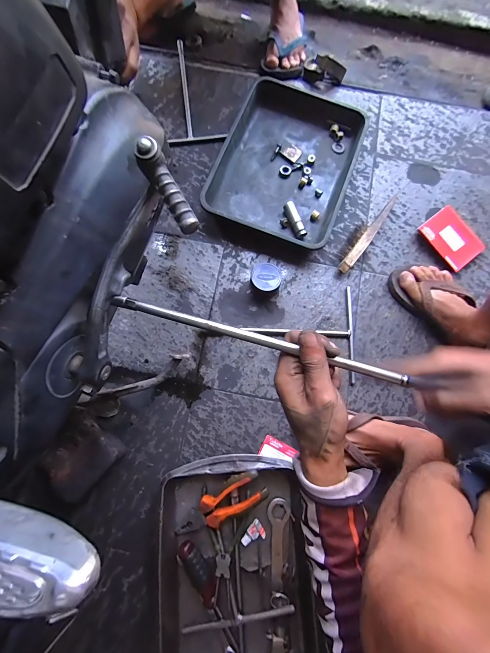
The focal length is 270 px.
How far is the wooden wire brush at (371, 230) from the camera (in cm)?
57.7
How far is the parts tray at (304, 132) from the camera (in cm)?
59.5
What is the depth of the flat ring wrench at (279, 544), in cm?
47.7
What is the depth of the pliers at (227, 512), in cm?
45.7
